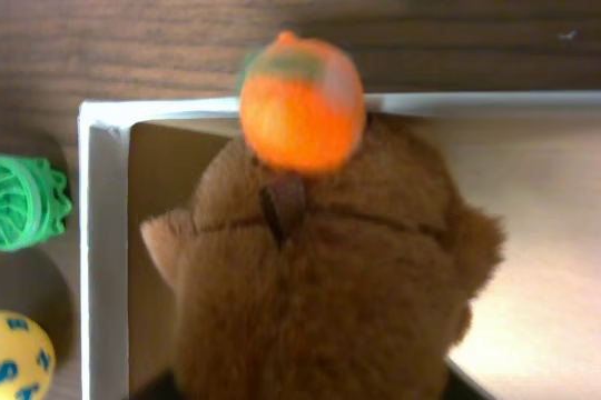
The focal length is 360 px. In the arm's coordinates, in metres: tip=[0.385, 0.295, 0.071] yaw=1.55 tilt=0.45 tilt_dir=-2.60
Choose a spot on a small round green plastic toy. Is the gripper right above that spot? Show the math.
Small round green plastic toy: at (16, 201)
Going straight down, the gripper lands at: (354, 265)
Offset right in the image ~ -0.174 m
Offset up in the image ~ 0.028 m
Image right, in the arm's axes = (cos(yaw), sin(yaw)) = (cos(1.55), sin(1.55)) = (0.021, 1.000)
Image up, in the arm's axes = (-sin(yaw), cos(yaw)) = (-1.000, 0.021)
Move = offset right * image right + offset up * image up = -0.174 * (0.021, 1.000) + 0.028 * (-1.000, 0.021) = (-0.032, -0.173) m
New position = tip + move = (0.385, 0.295) + (-0.032, -0.173) = (0.353, 0.122) m
Length of the move = sqrt((-0.032)**2 + (-0.173)**2) = 0.176 m
Lined up (within 0.02 m)? 0.176 >= 0.02, so no
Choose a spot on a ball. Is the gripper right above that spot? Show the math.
Ball: at (8, 360)
Going straight down, the gripper lands at: (354, 265)
Offset right in the image ~ -0.170 m
Offset up in the image ~ -0.052 m
Image right, in the arm's axes = (cos(yaw), sin(yaw)) = (cos(1.55), sin(1.55)) = (0.021, 1.000)
Image up, in the arm's axes = (-sin(yaw), cos(yaw)) = (-1.000, 0.021)
Move = offset right * image right + offset up * image up = -0.170 * (0.021, 1.000) + (-0.052) * (-1.000, 0.021) = (0.048, -0.171) m
New position = tip + move = (0.385, 0.295) + (0.048, -0.171) = (0.433, 0.124) m
Length of the move = sqrt(0.048**2 + (-0.171)**2) = 0.178 m
Lined up (within 0.02 m)? 0.178 >= 0.02, so no
